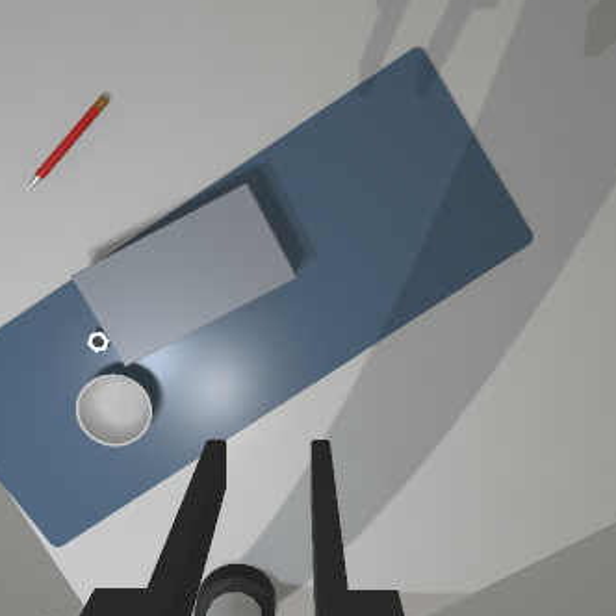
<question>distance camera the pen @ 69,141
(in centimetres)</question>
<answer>42.2cm</answer>
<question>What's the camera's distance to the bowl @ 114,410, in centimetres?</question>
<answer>48.5cm</answer>
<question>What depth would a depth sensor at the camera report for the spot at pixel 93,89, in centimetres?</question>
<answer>42.0cm</answer>
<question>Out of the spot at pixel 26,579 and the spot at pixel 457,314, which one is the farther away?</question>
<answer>the spot at pixel 26,579</answer>
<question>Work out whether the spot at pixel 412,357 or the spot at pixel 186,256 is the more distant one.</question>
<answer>the spot at pixel 412,357</answer>
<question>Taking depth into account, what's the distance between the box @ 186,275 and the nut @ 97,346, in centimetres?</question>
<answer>13.2cm</answer>
